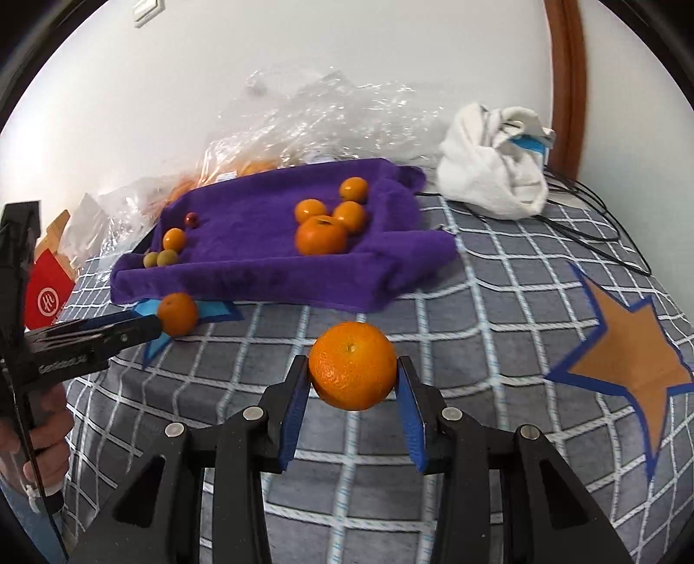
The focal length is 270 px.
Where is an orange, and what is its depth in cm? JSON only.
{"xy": [352, 372], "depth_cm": 10.2}
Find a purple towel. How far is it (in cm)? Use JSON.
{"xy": [278, 278], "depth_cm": 19.7}
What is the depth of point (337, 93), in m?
0.356
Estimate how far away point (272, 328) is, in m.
0.194
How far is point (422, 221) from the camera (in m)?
0.251
